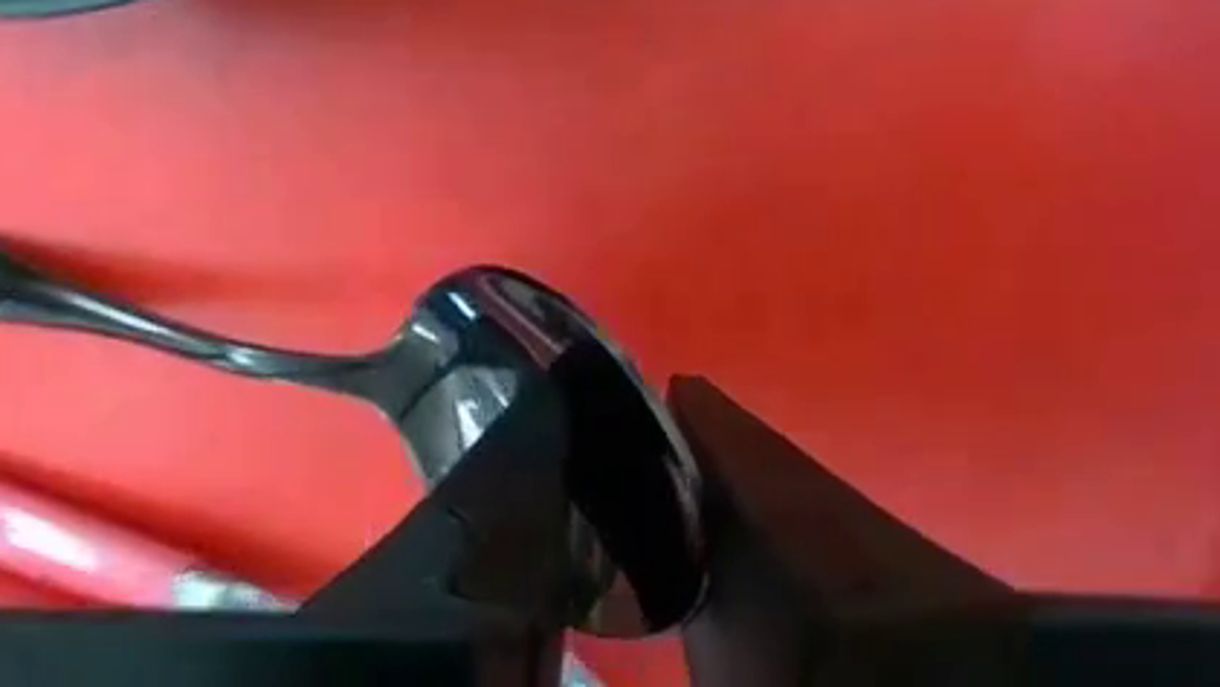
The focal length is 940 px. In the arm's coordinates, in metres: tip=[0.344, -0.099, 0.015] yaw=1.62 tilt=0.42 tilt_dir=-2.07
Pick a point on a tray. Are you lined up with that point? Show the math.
Tray: at (882, 44)
Going straight down, the gripper lands at: (643, 381)
Gap right in the picture: about 0.028 m
Gap up in the picture: about 0.044 m
Picture right, in the arm's axes = (cos(yaw), sin(yaw)) = (cos(1.62), sin(1.62)) = (-0.049, 0.999)
Picture up, in the arm's axes = (-sin(yaw), cos(yaw)) = (-0.999, -0.049)
Move = gap right * picture right + gap up * picture up = 0.028 * (-0.049, 0.999) + 0.044 * (-0.999, -0.049) = (-0.045, 0.026) m
Goal = tip + move = (0.344, -0.099) + (-0.045, 0.026) = (0.299, -0.073) m
Distance to move = sqrt((-0.045)^2 + 0.026^2) = 0.052 m
Lined up (within 0.02 m)? 0.052 >= 0.02, so no
